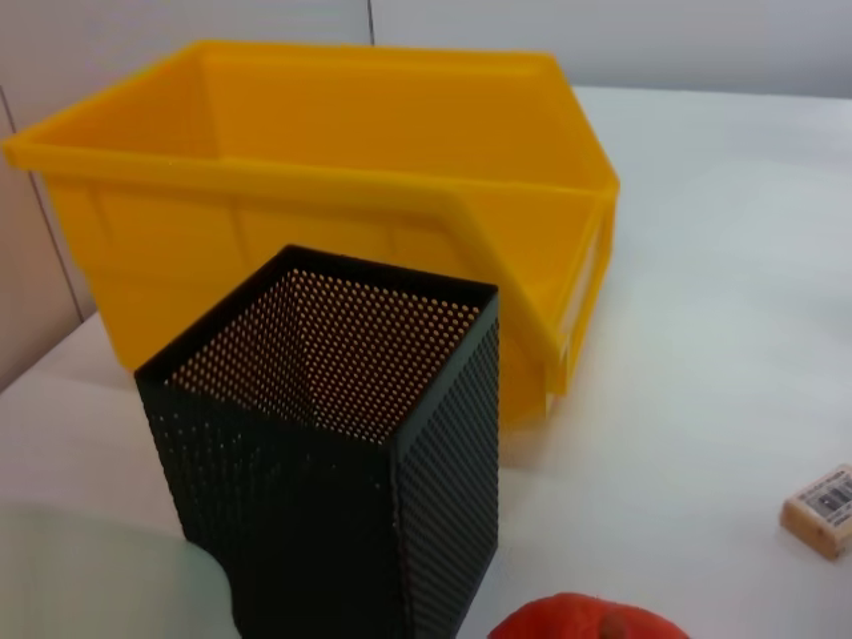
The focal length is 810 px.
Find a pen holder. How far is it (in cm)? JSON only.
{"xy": [346, 454], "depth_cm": 18.0}
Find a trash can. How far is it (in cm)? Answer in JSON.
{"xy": [333, 173], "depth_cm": 27.1}
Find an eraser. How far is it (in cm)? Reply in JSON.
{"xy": [823, 505], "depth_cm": 27.6}
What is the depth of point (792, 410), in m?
0.336
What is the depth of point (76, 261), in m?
0.343
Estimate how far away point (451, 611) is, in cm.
24.9
